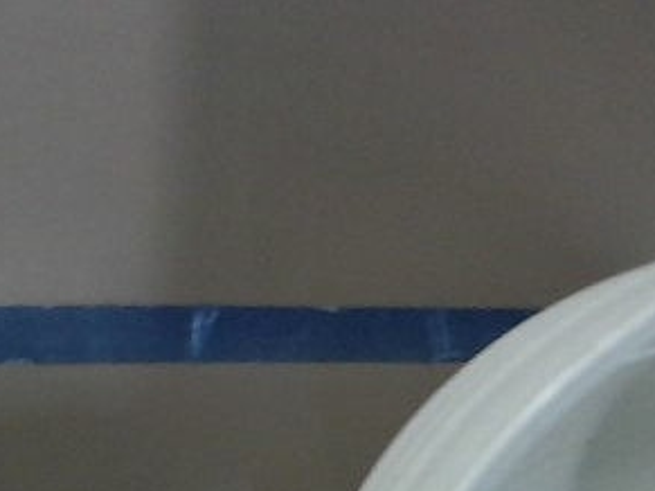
What's the camera depth reading for the spot at x=381, y=152, in cm? 18.1
In this picture, how far from the camera is the spot at x=25, y=465, in cm? 17.0
Could you estimate how far the spot at x=34, y=242 is from the camera, in cm? 16.8
depth of the spot at x=165, y=115
Answer in cm. 17.2
what depth is the spot at x=88, y=52 at
Answer in cm. 16.9
distance camera the spot at x=201, y=163
Answer in cm. 17.4
Report the depth value at the spot at x=5, y=431. Answer in cm. 16.9
